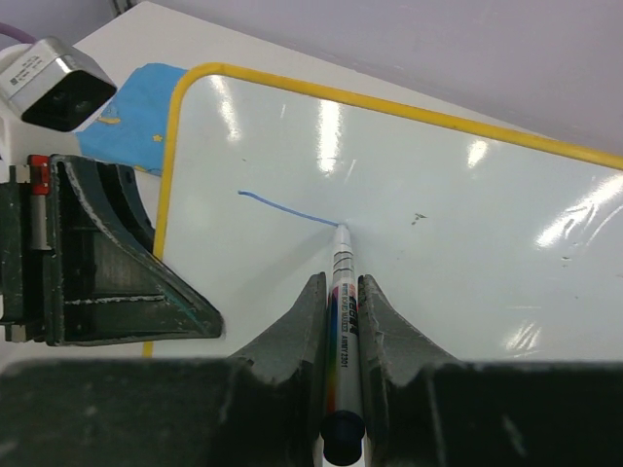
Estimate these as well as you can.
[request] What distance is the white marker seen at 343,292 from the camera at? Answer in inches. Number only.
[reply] 4.9
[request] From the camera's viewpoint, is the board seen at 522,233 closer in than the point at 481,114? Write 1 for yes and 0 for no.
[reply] 1
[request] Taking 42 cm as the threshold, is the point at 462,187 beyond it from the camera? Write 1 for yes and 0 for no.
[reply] 0
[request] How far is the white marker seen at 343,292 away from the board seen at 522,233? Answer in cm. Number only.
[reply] 11.9
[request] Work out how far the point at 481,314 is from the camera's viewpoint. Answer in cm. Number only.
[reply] 20.3
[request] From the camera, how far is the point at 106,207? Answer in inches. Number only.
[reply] 9.4
